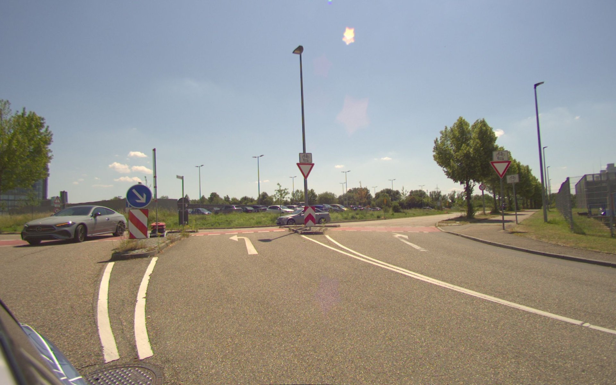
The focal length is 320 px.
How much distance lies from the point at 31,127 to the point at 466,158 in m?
34.2

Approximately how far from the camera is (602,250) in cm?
977

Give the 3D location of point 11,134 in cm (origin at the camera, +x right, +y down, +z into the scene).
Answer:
(-2221, -421, 2434)

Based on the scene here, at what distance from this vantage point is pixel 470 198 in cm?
2389

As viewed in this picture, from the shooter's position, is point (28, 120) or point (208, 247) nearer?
point (208, 247)

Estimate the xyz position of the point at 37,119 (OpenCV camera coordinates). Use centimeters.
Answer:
(-2086, -551, 2514)

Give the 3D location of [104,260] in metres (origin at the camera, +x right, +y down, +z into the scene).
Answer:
(-5.45, 1.85, 8.76)

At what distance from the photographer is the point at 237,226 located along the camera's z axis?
32769 mm

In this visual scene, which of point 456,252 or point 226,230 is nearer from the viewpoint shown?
point 456,252

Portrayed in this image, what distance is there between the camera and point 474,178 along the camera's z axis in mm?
21864

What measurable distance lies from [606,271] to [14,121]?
115 feet

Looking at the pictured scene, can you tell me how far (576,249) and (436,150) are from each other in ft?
48.4

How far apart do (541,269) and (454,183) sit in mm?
15544

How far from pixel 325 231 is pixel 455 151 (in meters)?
14.4

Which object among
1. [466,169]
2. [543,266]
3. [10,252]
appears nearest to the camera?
[543,266]

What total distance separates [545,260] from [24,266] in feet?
44.2

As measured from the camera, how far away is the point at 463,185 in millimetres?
22204

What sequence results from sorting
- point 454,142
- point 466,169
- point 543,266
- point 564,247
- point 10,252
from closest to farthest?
point 543,266 < point 564,247 < point 10,252 < point 466,169 < point 454,142

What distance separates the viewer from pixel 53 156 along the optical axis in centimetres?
2722

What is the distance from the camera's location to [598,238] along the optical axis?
42.5 feet

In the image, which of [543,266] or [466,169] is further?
[466,169]

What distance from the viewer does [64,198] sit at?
2371cm

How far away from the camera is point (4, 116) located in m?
24.7
